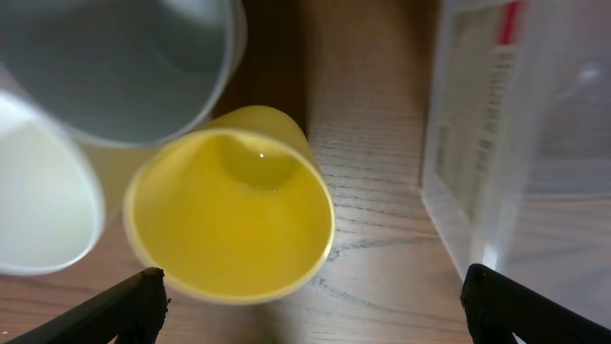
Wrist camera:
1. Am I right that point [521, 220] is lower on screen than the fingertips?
no
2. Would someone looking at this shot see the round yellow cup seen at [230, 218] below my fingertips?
no
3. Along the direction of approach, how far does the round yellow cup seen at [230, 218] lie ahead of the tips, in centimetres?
7.1 cm
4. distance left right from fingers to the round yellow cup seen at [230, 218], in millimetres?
42 mm to the left
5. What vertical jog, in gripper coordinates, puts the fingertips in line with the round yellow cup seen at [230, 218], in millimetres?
25 mm down
